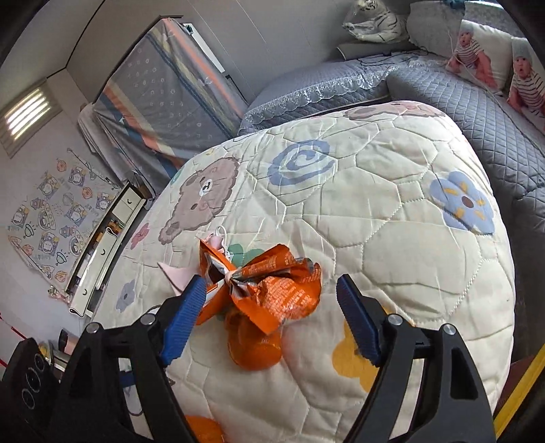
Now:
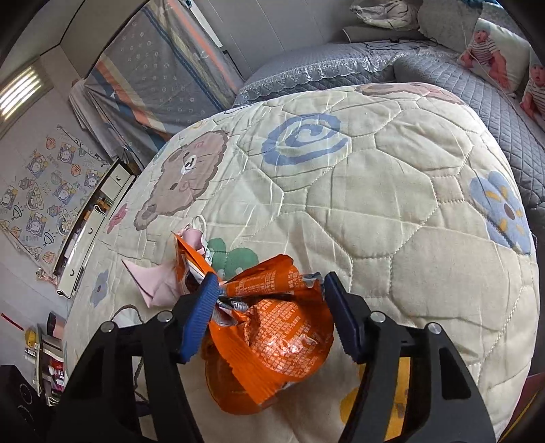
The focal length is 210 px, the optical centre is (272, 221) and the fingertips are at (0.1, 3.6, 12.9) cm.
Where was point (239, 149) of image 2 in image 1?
[249, 174]
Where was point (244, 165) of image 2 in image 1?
[254, 187]
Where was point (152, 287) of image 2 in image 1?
[182, 284]
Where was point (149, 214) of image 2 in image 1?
[173, 230]
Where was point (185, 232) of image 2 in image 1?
[209, 239]
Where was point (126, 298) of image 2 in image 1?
[155, 300]
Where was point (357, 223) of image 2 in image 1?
[339, 223]
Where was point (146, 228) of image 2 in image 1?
[172, 242]
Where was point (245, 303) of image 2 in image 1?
[255, 281]
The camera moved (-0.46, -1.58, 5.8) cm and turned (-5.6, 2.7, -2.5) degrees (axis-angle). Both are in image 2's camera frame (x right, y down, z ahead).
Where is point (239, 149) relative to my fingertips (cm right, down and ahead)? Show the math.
Match in image 1: (249, 174)
Lens distortion: small
Corrected for the turn = (249, 174) rotated by (5.6, -2.7, 2.5) degrees = (241, 150)
Parallax in x = 241 - 239 = 2 px, too small to triangulate
Depth by eye ≈ 28.8 cm
Right of the camera ≈ -4.8 cm
Down from the camera ≈ -10.3 cm
Offset = (right, down, depth) - fingertips = (-4.8, -10.3, 28.8) - (0.1, 3.6, 12.9) = (-4.9, -13.9, 15.9) cm
Would closing now pinch that exact spot? no
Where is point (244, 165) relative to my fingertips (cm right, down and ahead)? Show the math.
Match in image 1: (254, 187)
Lens distortion: small
Corrected for the turn = (254, 187) rotated by (5.6, -2.7, 2.5) degrees = (245, 164)
Parallax in x = 245 - 244 = 1 px, too small to triangulate
Depth by eye ≈ 25.6 cm
Right of the camera ≈ -3.5 cm
Down from the camera ≈ -7.0 cm
Offset = (right, down, depth) - fingertips = (-3.5, -7.0, 25.6) - (0.1, 3.6, 12.9) = (-3.6, -10.6, 12.7) cm
Would closing now pinch that exact spot? no
